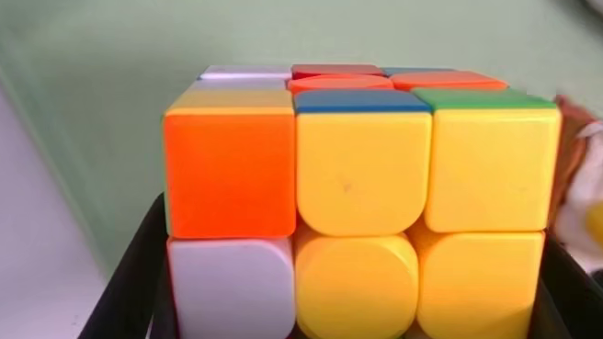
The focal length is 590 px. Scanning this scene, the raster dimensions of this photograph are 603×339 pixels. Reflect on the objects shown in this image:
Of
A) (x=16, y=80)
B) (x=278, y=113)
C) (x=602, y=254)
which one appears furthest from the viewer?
(x=16, y=80)

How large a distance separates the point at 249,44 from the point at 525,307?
0.533ft

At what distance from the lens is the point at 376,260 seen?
9.8 cm

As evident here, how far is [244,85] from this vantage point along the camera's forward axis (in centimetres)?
11.6

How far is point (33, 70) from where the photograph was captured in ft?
0.75

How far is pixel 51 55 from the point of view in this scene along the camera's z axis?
9.03 inches

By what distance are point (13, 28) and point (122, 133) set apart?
56 mm

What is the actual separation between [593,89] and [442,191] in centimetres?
18.2

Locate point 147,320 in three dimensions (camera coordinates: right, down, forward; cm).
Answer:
(-2.4, 2.4, 9.2)

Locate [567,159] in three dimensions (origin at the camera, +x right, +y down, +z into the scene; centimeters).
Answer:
(9.4, -0.3, 21.1)

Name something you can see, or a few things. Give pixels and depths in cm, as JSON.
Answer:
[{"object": "cube", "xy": [360, 257], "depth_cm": 9.8}]

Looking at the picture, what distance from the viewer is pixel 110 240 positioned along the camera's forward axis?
23.3cm

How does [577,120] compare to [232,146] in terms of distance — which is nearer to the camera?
[232,146]

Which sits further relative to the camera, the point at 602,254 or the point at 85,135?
the point at 85,135

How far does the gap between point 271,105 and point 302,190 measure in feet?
0.05

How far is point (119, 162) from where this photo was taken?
0.23 metres

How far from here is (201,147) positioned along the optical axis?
92 mm

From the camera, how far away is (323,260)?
0.10m
